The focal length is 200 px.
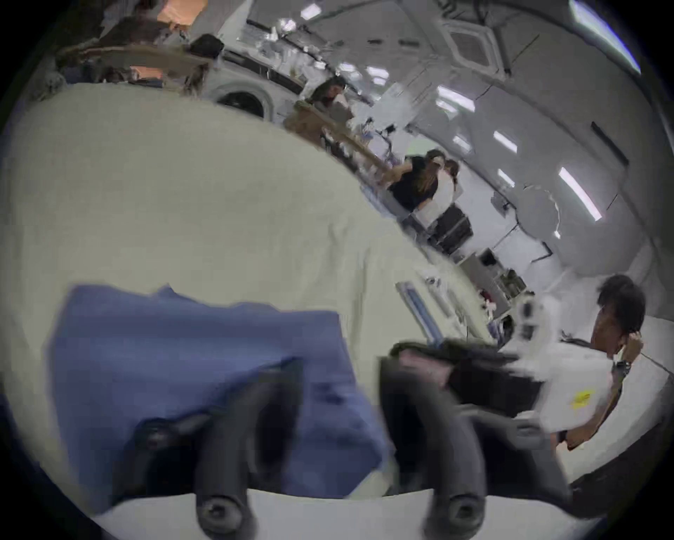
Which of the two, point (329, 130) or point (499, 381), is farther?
point (329, 130)

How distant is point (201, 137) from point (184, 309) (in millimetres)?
371

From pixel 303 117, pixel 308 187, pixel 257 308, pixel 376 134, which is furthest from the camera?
pixel 376 134

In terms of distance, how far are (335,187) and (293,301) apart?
1.609ft

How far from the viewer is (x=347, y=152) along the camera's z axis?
411.6 cm

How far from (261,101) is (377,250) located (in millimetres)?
1197

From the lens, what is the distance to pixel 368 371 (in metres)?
0.199

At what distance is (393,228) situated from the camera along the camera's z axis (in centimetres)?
73.2

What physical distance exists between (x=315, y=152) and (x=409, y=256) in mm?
655

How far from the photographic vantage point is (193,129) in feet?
0.906

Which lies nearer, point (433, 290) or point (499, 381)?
point (499, 381)

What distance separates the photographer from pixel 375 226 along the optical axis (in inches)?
22.24

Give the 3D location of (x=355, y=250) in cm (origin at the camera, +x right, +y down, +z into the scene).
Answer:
(3.4, -3.8, 36.8)

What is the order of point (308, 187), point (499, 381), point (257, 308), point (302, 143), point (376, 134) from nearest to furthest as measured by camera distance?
point (499, 381) → point (257, 308) → point (308, 187) → point (302, 143) → point (376, 134)

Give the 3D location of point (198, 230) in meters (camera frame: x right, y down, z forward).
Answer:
(-0.138, -0.040, 0.165)

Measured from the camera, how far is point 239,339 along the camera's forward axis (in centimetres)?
12.4

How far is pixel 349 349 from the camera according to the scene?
203mm

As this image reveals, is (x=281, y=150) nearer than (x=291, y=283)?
No

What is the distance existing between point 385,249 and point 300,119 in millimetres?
1213

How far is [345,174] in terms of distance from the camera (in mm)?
885

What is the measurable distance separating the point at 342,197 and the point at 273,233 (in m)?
0.365

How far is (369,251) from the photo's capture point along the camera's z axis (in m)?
0.412

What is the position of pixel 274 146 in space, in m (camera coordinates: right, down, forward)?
(-0.189, -0.374, 0.510)
